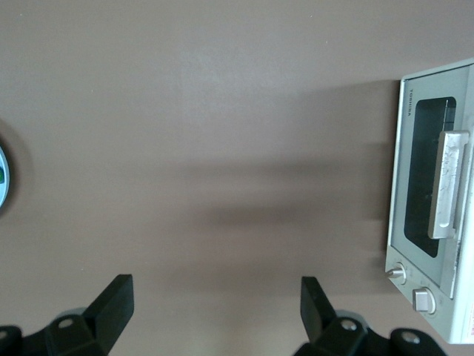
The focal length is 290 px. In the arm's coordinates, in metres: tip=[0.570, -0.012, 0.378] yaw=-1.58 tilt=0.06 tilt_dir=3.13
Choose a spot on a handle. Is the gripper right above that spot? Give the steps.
Handle: pixel (449, 184)
Spot straight below the gripper: (236, 168)
Error right in the picture ≈ 0.260 m
Error up in the picture ≈ 0.006 m (measured parallel to the ground, though from here the point appears below the landing spot)
Picture right, in the arm's axes = (cos(yaw), sin(yaw)) = (cos(-1.58), sin(-1.58)) = (-0.009, -1.000)
Picture up, in the arm's axes = (-sin(yaw), cos(yaw)) = (1.000, -0.009)
Move = error right × picture right + error up × picture up = 0.260 × (-0.009, -1.000) + 0.006 × (1.000, -0.009) = (0.004, -0.260) m
Goal = tip + move = (0.570, -0.012) + (0.004, -0.260) = (0.574, -0.272) m
Length of the move = √(0.004² + (-0.260)²) = 0.260 m
Lined up (within 0.02 m)? 0.260 ≥ 0.02, so no
